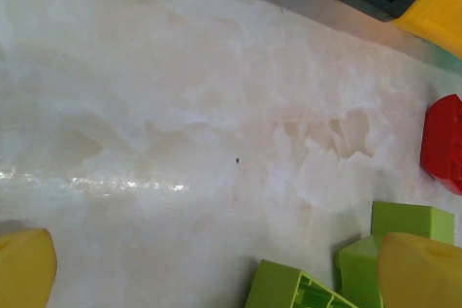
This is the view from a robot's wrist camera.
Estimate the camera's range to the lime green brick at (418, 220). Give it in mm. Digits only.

194

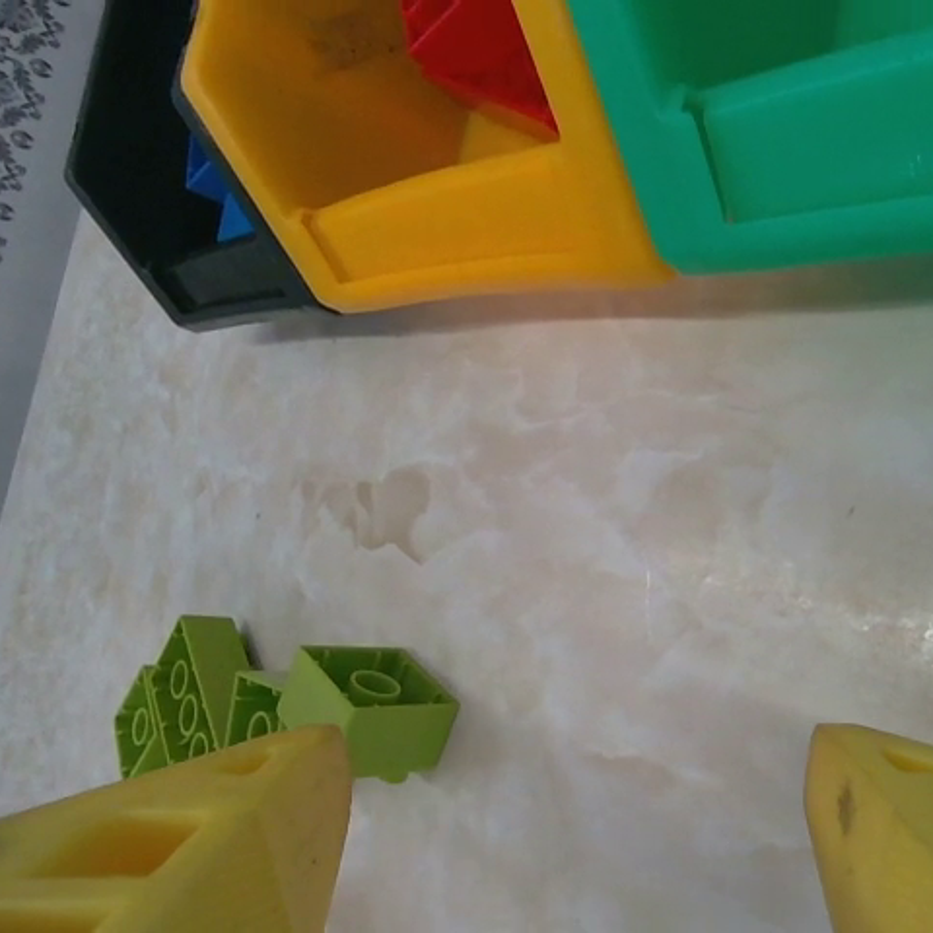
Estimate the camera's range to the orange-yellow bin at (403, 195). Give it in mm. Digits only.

171

